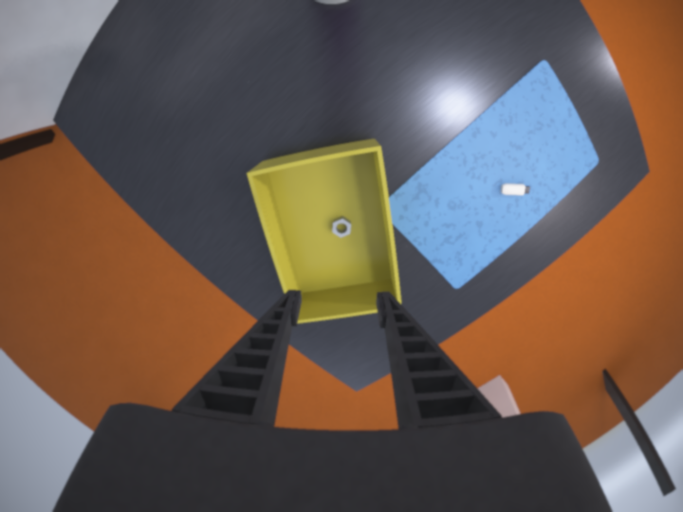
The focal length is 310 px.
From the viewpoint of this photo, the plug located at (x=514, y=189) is 16 in away.
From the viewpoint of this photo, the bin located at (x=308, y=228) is 18 in away.
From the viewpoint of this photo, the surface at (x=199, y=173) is 17 in away.
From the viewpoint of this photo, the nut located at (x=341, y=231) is 18 in away.
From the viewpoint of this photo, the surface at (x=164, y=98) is 14 in away.
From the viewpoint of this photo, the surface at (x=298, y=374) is 66 in away.
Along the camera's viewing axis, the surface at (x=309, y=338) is 22 in out.
